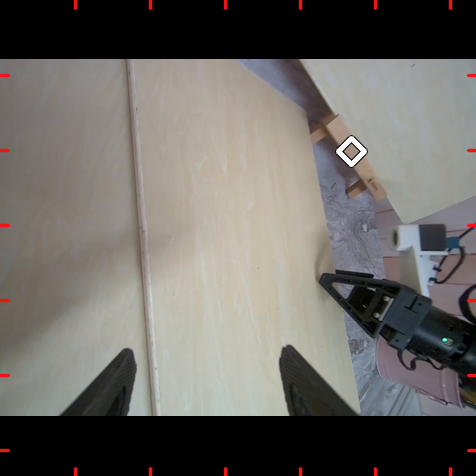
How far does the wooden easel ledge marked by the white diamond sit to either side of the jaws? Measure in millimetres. 231 to the right
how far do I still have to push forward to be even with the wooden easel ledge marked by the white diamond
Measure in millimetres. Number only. 287
